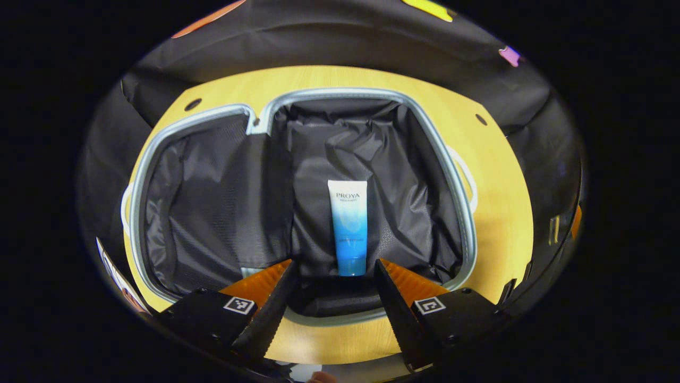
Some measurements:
- Hey, how wide's the tube? Report lengths in cm.
- 3.6 cm
- Straight-line distance, the tube located at <346, 190> to the white handle located at <457, 157>? Report lengths in cm.
- 27.2 cm
